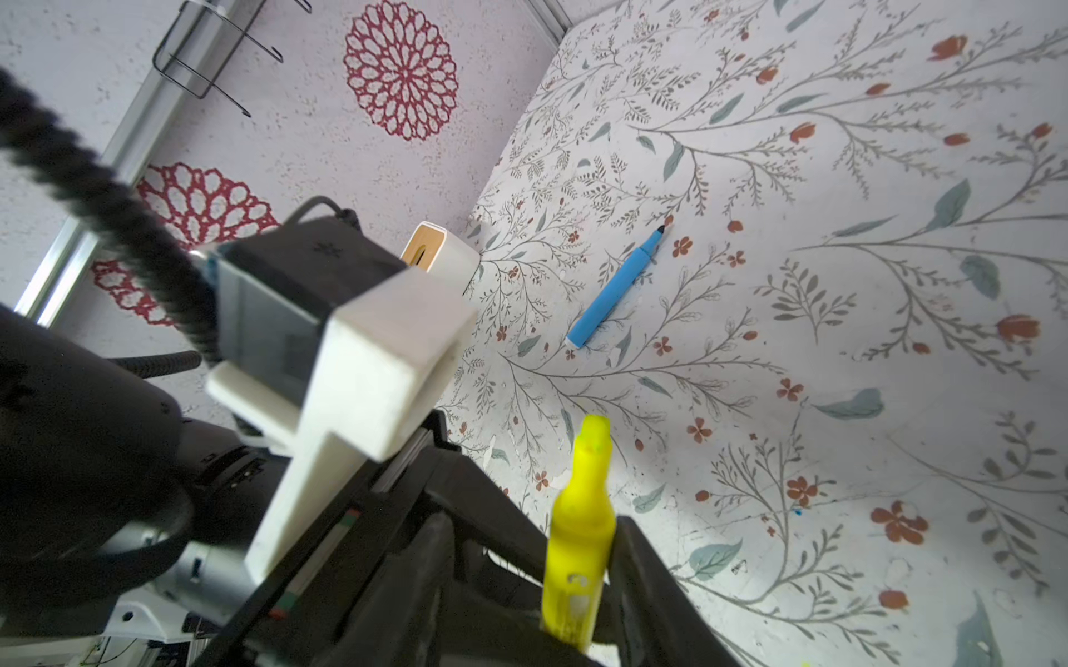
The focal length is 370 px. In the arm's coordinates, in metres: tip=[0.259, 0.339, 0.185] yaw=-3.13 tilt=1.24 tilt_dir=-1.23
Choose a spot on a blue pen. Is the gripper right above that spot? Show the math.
Blue pen: at (609, 297)
Going straight down, the gripper lands at: (750, 577)
Gap right in the picture: about -0.042 m
Gap up in the picture: about 0.189 m
Picture right, in the arm's axes = (cos(yaw), sin(yaw)) = (cos(-3.13), sin(-3.13)) = (-1.000, -0.012)
Picture up, in the arm's axes = (-sin(yaw), cos(yaw)) = (0.012, -1.000)
Move = gap right * picture right + gap up * picture up = -0.042 * (-1.000, -0.012) + 0.189 * (0.012, -1.000) = (0.044, -0.188) m
Target = tip + move = (0.259, 0.339) + (0.044, -0.188) = (0.303, 0.151) m
Length of the move = sqrt(0.044^2 + (-0.188)^2) = 0.193 m
Lined up (within 0.02 m)? 0.193 >= 0.02, so no
